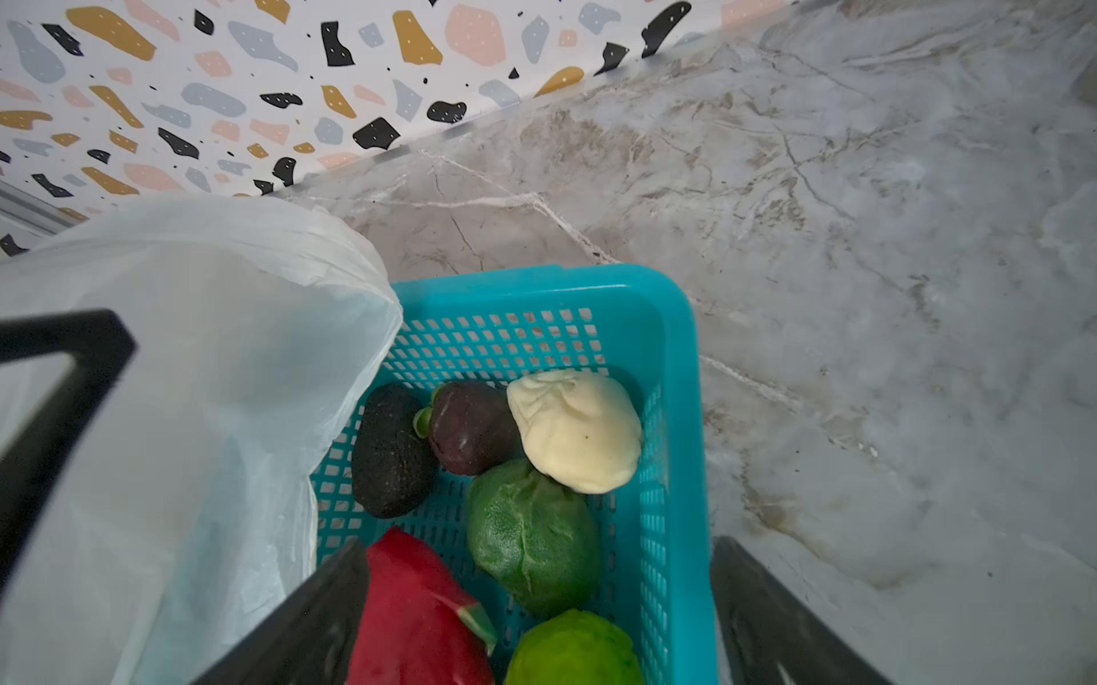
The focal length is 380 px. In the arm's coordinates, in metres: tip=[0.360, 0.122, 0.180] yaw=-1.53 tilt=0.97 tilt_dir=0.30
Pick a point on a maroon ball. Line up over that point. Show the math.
Maroon ball: pixel (472, 426)
Spot straight below the gripper: (628, 545)
Offset right in the picture ≈ -0.082 m
Offset up in the picture ≈ 0.062 m
Picture right, in the arm's axes = (cos(yaw), sin(yaw)) = (cos(-1.53), sin(-1.53)) = (0.041, -0.999)
Picture up, in the arm's axes = (-sin(yaw), cos(yaw)) = (0.999, 0.041)
Move = offset right × picture right + offset up × picture up = -0.082 × (0.041, -0.999) + 0.062 × (0.999, 0.041) = (0.059, 0.084) m
Target = tip + move = (0.360, 0.122) + (0.059, 0.084) = (0.419, 0.206) m
Length of the move = √(0.059² + 0.084²) = 0.103 m
Lined up to begin with (within 0.02 m)? 0.103 ≥ 0.02, so no
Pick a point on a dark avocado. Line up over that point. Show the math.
Dark avocado: pixel (389, 452)
Spot straight below the gripper: (628, 545)
Offset right in the picture ≈ -0.140 m
Offset up in the picture ≈ 0.052 m
Picture right, in the arm's axes = (cos(yaw), sin(yaw)) = (cos(-1.53), sin(-1.53)) = (0.041, -0.999)
Picture up, in the arm's axes = (-sin(yaw), cos(yaw)) = (0.999, 0.041)
Move = offset right × picture right + offset up × picture up = -0.140 × (0.041, -0.999) + 0.052 × (0.999, 0.041) = (0.046, 0.142) m
Target = tip + move = (0.360, 0.122) + (0.046, 0.142) = (0.406, 0.264) m
Length of the move = √(0.046² + 0.142²) = 0.149 m
Lined up to begin with (within 0.02 m)? 0.149 ≥ 0.02, so no
